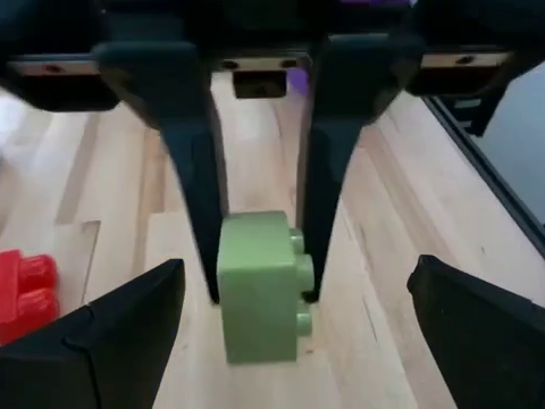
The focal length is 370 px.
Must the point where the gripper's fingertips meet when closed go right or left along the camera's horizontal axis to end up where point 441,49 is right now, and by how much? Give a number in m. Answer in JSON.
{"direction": "right", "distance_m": 0.048}

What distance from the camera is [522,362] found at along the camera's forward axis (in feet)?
0.216

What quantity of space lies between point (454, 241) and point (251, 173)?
195 millimetres

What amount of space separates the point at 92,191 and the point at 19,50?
0.268m

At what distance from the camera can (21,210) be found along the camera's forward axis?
13.32 inches

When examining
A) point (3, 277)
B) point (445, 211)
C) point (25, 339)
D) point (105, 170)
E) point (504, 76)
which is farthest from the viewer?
point (105, 170)

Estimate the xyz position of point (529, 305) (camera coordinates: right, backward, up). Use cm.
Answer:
(5.2, -7.5, -2.0)

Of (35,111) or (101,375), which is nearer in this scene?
(101,375)

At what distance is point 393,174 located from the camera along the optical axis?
0.369 metres

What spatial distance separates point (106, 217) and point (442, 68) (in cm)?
29.5

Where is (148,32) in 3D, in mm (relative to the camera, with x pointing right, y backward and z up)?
(-34, -100, 47)

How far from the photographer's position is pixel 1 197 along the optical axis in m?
0.351

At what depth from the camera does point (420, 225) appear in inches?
12.72

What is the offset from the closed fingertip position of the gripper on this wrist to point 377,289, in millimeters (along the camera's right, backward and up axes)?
(72, -171, -44)

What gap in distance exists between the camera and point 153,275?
91 mm

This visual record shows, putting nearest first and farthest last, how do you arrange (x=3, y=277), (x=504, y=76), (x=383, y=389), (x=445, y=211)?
(x=504, y=76) → (x=383, y=389) → (x=3, y=277) → (x=445, y=211)

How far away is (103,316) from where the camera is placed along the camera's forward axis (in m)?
0.069

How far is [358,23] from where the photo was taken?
4.51 inches

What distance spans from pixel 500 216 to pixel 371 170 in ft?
0.393

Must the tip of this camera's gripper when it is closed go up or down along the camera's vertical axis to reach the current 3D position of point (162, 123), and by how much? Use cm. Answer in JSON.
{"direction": "up", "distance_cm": 4.4}

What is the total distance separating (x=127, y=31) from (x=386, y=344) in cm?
23.9

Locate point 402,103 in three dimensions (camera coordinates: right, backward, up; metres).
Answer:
(0.160, -0.456, 0.124)

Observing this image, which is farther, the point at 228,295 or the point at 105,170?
the point at 105,170

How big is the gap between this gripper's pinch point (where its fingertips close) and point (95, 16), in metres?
0.101

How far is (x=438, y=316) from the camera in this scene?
0.299ft

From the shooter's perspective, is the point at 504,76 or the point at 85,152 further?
the point at 85,152

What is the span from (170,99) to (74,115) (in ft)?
1.357
